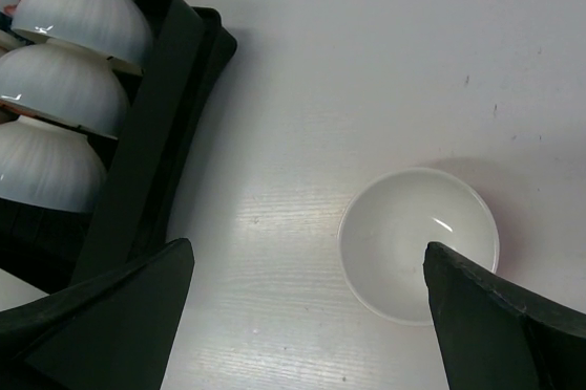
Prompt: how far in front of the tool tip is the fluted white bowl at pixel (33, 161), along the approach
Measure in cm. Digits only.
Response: 14.6

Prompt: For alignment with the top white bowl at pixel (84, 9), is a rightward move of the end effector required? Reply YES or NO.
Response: NO

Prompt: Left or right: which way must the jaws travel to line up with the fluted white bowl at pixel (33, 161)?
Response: left

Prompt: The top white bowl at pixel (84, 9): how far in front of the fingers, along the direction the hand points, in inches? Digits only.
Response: 9.7

